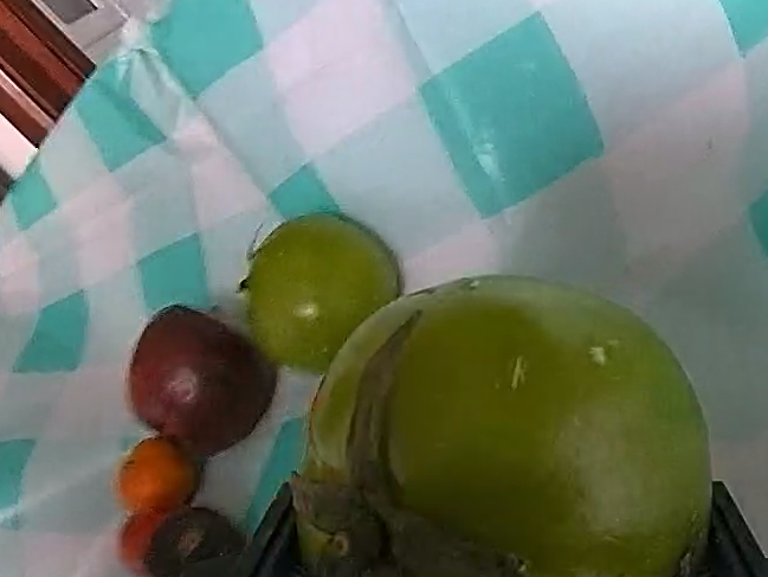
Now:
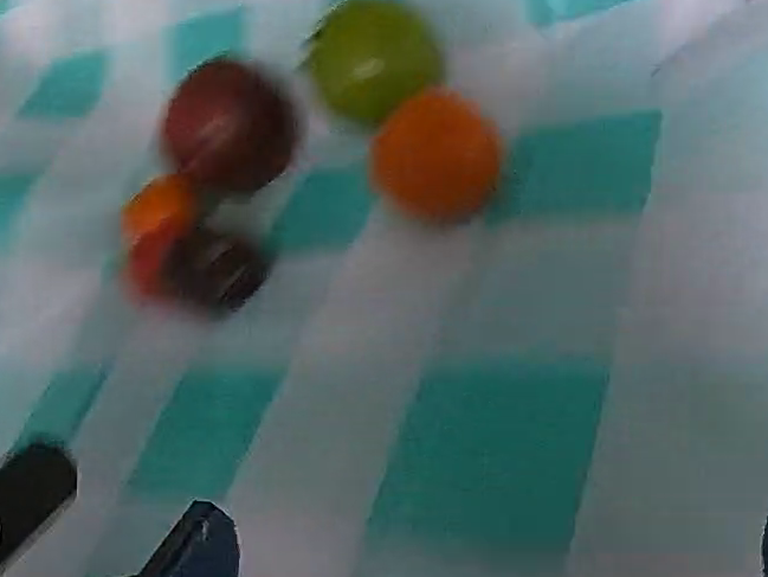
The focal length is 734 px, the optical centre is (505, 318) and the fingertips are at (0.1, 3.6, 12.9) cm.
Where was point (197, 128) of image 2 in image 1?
[161, 388]
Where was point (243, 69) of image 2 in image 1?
[199, 315]
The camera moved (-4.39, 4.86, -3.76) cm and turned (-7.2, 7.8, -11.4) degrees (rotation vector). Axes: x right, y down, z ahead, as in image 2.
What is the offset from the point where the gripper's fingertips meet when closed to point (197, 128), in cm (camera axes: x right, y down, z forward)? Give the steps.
Match in image 1: (161, 388)
Lens distortion: large, but it mostly cancels out here
Without the rotation = (161, 388) rotated by (7.2, -7.8, 11.4) degrees = (31, 212)
Shift in x = 31 - 197 = -166 px
Pixels from centre = 31 - 505 = -474 px
Depth = (focal length · move right - pixels from centre · move ahead) / shift = (734 · (-4.39) - (-474) · (-3.76)) / (-166) = (-3222.26 - 1782.24) / (-166) = -5004.5 / (-166) = 30.1 cm
Right of the camera ≈ -13.8 cm
Down from the camera ≈ -8.5 cm
From the fingertips = (right, down, depth) - fingertips = (-13.8, -8.5, 30.1) - (0.1, 3.6, 12.9) = (-13.9, -12.1, 17.2) cm
Between the fingers? no
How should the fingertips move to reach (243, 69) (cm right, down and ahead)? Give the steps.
Match in image 1: (199, 315)
Lens distortion: large, but it mostly cancels out here
Without the rotation = (199, 315) rotated by (7.2, -7.8, 11.4) degrees = (86, 143)
Shift in x = 86 - 243 = -157 px
Pixels from centre = 86 - 505 = -419 px
Depth = (focal length · move right - pixels from centre · move ahead) / shift = (734 · (-4.39) - (-419) · (-3.76)) / (-157) = (-3222.26 - 1575.44) / (-157) = -4797.7 / (-157) = 30.6 cm
Right of the camera ≈ -12.0 cm
Down from the camera ≈ -11.3 cm
From the fingertips = (right, down, depth) - fingertips = (-12.0, -11.3, 30.6) - (0.1, 3.6, 12.9) = (-12.1, -14.9, 17.7) cm
Between the fingers? no
